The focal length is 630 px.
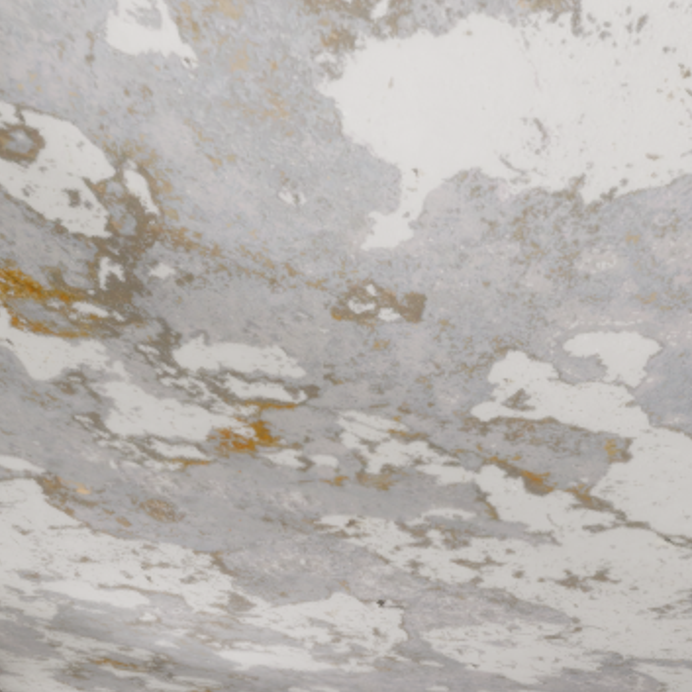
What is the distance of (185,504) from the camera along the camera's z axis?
282 centimetres

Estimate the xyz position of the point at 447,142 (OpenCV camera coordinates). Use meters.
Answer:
(0.22, -0.43, 1.30)

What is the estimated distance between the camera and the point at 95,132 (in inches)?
54.8

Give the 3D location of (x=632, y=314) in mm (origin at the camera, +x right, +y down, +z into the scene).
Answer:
(752, -86, 1622)

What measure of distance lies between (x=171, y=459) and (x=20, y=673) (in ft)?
16.0

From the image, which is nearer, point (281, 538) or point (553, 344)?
point (553, 344)

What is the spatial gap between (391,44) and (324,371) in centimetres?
105

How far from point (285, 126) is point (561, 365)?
1.04 meters

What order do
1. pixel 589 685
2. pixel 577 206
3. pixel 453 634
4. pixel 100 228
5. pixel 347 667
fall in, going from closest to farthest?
pixel 577 206, pixel 100 228, pixel 453 634, pixel 589 685, pixel 347 667

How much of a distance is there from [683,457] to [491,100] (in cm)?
149

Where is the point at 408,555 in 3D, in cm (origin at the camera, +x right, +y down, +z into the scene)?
(30, 97, 297)

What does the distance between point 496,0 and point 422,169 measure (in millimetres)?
374

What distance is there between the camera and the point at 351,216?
1486mm

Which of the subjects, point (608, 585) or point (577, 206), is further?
point (608, 585)

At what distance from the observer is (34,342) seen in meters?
2.02

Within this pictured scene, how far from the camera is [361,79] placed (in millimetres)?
1220

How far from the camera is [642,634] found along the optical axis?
3424mm

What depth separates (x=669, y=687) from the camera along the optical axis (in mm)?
4108

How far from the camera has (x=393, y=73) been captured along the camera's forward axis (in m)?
1.20

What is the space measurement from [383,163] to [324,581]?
8.44 ft

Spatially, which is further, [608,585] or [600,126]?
[608,585]

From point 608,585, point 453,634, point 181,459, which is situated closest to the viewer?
point 181,459

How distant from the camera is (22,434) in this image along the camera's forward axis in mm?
2500
